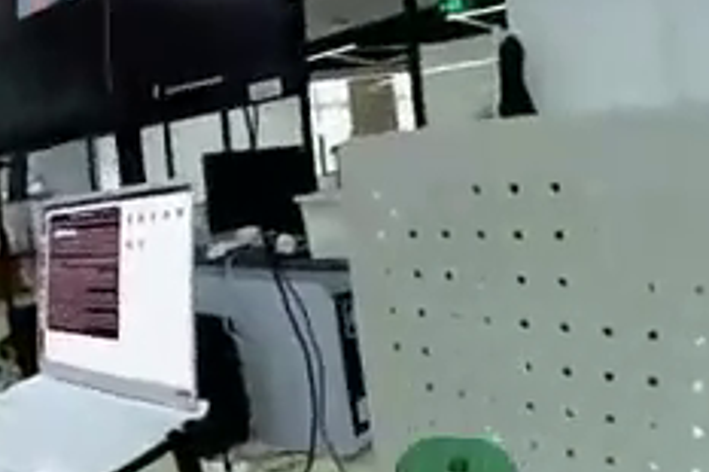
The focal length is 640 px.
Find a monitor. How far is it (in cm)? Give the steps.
Pixel: (257, 190)
Opposite edges: (261, 150), (261, 229)
Span in pixels = 229 - 150 = 79 px
Physical span ≈ 34.9 cm
Depth = focal length * physical span / span in pixels = 640 * 34.9 / 79 = 282.7 cm
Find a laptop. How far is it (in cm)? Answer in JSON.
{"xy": [65, 433], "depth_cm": 58.1}
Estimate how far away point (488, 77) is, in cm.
374.2
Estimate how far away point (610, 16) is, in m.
2.599
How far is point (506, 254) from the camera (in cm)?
36.7
